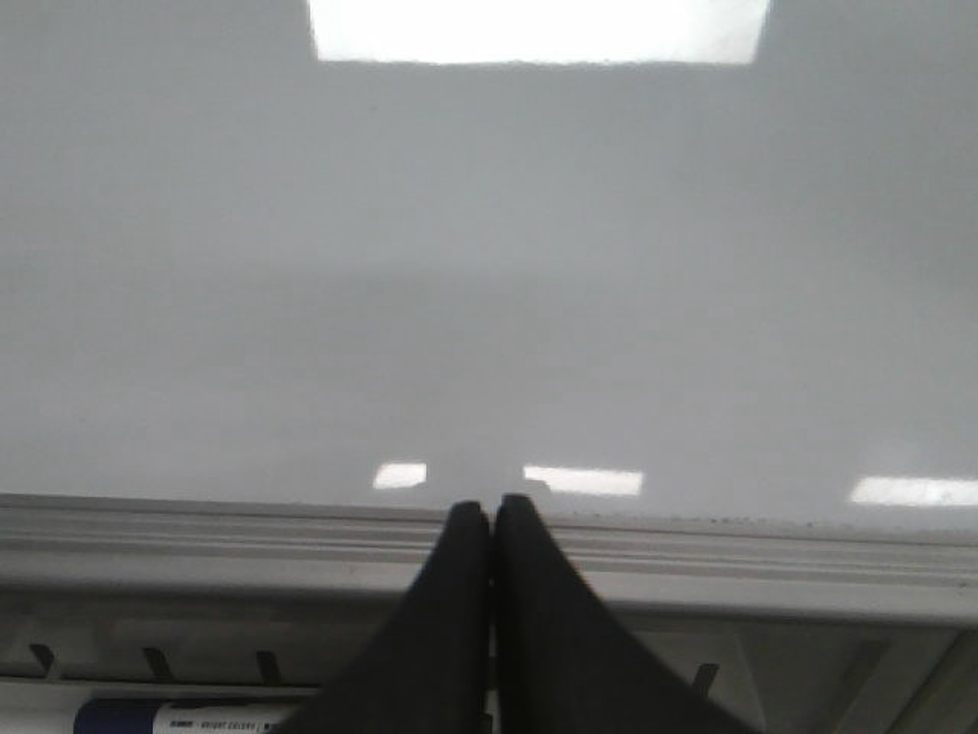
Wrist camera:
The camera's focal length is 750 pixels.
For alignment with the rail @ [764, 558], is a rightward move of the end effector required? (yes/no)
yes
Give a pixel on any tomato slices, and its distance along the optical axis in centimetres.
I don't see the tomato slices anywhere in the frame.
